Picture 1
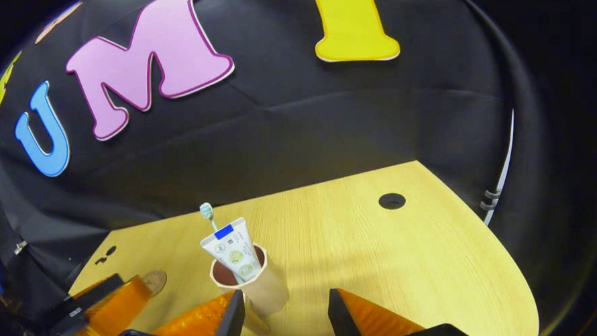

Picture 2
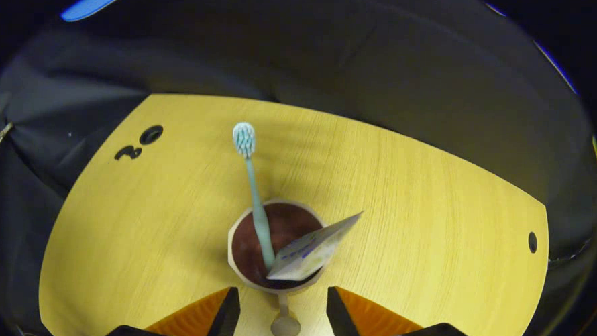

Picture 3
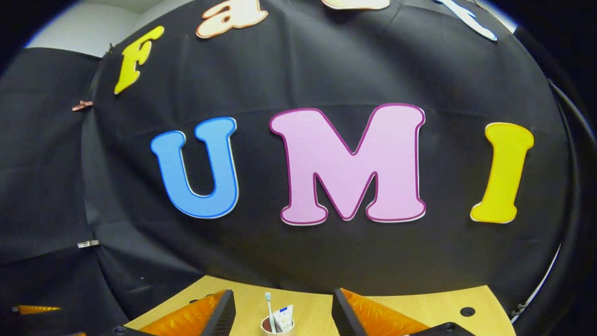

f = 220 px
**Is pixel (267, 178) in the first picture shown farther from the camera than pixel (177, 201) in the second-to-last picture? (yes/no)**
Yes

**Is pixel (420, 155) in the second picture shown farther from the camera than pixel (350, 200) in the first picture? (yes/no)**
No

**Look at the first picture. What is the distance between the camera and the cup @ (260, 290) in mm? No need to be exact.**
Roughly 203 mm

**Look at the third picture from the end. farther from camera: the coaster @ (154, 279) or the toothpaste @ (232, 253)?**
The coaster

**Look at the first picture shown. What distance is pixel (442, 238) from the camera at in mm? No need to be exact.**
Roughly 276 mm

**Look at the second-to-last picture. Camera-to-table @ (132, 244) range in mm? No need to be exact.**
Roughly 230 mm

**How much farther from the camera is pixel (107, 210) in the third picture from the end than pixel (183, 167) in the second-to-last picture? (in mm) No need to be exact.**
184 mm

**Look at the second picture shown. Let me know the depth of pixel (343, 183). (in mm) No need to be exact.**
Roughly 306 mm

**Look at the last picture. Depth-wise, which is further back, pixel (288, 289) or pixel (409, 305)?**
Pixel (288, 289)

